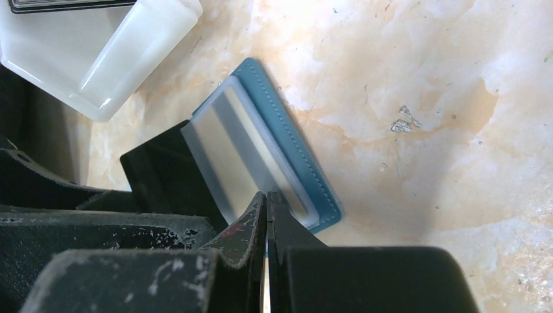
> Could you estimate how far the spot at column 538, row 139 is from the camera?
roughly 99 mm
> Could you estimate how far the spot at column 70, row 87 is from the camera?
roughly 195 mm
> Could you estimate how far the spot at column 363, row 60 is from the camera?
roughly 132 mm
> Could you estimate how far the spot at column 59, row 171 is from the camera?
roughly 333 mm
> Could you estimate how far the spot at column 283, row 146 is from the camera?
roughly 155 mm
